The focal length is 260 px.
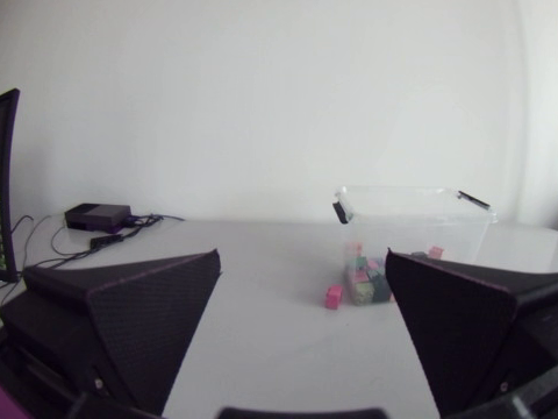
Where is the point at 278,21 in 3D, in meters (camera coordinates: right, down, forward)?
(-0.013, -0.544, 0.628)

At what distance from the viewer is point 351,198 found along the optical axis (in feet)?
1.709

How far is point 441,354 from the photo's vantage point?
0.060 metres

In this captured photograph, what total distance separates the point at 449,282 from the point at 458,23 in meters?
0.999

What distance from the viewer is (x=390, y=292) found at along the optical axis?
1.368ft

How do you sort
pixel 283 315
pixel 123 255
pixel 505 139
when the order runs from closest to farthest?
pixel 283 315
pixel 123 255
pixel 505 139

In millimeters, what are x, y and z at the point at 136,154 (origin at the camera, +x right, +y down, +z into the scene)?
(-478, -173, 774)

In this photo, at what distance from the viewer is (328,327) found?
384 millimetres

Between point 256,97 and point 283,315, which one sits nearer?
point 283,315

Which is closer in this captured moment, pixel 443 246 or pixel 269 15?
pixel 443 246

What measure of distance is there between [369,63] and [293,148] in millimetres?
346

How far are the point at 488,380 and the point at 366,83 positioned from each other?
2.583ft

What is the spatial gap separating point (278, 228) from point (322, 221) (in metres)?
0.146

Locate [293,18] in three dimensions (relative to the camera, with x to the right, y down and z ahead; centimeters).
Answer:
(3.1, -55.6, 62.2)

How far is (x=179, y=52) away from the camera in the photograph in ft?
2.186

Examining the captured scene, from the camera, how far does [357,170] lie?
0.765 metres

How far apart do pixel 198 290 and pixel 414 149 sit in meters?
0.816

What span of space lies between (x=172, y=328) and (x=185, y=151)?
769mm

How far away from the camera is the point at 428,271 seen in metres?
0.073

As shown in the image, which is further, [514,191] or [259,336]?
[514,191]

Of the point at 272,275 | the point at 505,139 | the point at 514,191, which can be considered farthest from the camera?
the point at 514,191

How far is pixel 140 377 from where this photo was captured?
0.056m

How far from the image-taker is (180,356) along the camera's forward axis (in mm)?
77
